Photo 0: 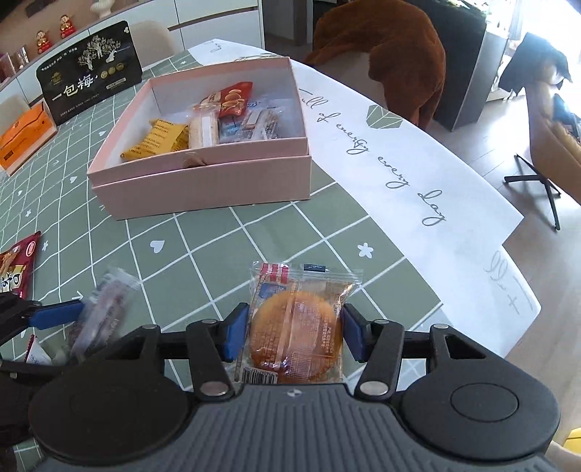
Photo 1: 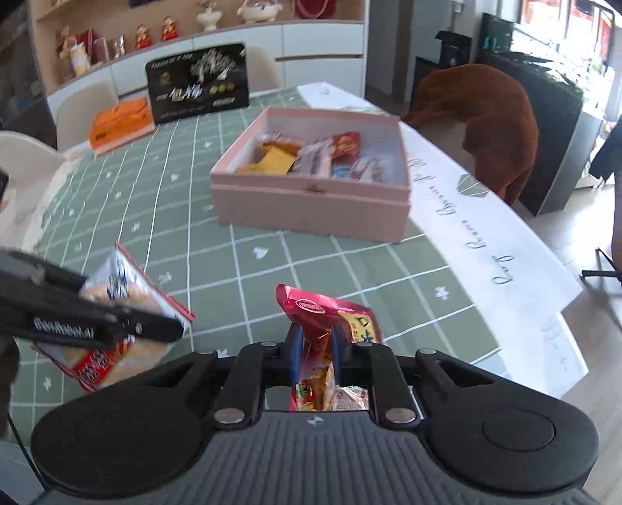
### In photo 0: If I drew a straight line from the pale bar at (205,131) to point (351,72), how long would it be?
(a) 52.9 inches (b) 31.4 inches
(b) 31.4 inches

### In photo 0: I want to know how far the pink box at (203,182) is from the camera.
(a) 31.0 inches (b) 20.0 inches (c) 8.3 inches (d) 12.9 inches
(c) 8.3 inches

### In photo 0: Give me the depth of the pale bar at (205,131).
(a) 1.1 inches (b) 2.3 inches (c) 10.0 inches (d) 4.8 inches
(c) 10.0 inches

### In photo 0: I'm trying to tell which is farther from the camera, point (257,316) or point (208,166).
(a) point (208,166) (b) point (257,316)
(a) point (208,166)

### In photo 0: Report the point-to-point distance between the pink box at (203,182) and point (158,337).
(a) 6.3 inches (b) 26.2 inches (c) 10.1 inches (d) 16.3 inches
(a) 6.3 inches

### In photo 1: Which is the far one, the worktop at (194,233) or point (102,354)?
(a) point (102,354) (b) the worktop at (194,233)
(b) the worktop at (194,233)

